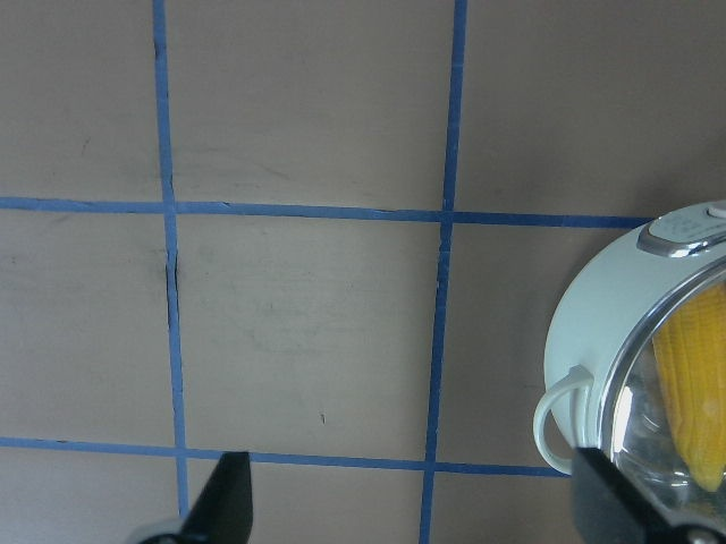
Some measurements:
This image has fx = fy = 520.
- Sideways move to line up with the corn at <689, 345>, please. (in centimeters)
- 21.6 centimeters to the right
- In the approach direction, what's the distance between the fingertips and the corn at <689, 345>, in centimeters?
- Around 20.8 centimeters
